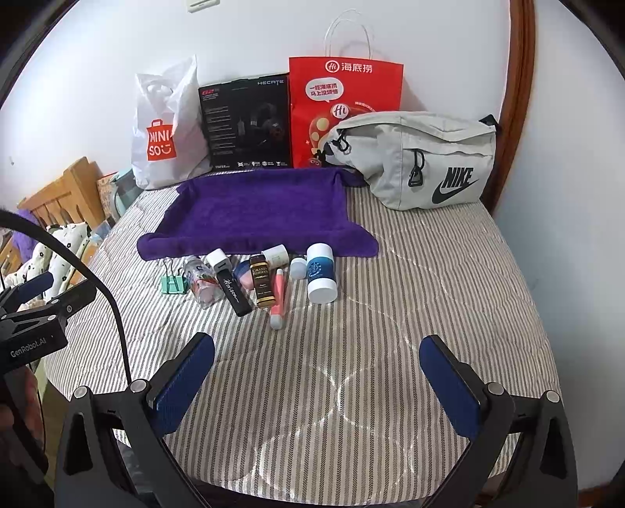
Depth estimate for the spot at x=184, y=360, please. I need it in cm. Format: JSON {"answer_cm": 8.0}
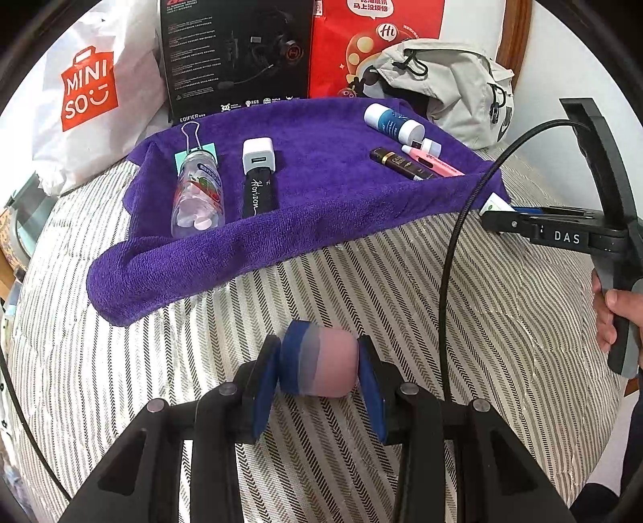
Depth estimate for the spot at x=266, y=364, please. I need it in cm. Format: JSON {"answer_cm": 9.4}
